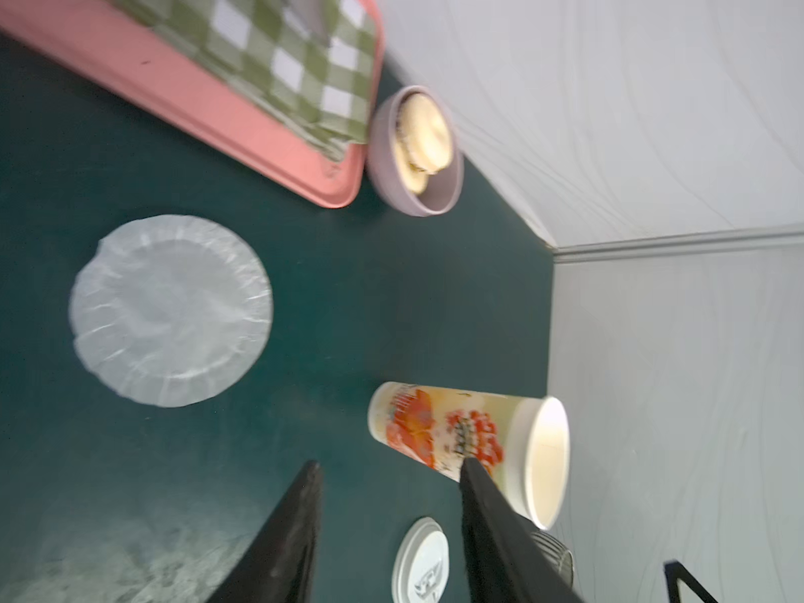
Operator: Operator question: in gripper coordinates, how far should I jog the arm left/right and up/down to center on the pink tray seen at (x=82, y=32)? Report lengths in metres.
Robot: The in-plane displacement from the gripper axis to the pink tray seen at (x=82, y=32) amounts to 0.174 m left and 0.125 m up.
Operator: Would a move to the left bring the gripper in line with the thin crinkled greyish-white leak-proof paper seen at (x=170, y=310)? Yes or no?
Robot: Yes.
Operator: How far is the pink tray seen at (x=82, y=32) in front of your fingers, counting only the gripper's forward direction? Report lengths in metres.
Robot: Approx. 0.169 m.
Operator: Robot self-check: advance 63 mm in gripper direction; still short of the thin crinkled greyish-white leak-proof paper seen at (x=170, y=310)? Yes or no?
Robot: Yes.
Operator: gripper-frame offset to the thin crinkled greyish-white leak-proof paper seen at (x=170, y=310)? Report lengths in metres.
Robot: Shift 0.145 m left, 0.021 m down and 0.131 m forward.
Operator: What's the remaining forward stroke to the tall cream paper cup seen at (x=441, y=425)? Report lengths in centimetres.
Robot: Around 14.1 cm forward.
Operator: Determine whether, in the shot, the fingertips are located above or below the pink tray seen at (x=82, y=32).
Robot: In the shot, the fingertips are below the pink tray seen at (x=82, y=32).
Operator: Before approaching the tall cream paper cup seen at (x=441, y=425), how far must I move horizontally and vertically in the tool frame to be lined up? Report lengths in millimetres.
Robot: To line the gripper up with the tall cream paper cup seen at (x=441, y=425) in its own frame, it should move 41 mm right and 129 mm down.
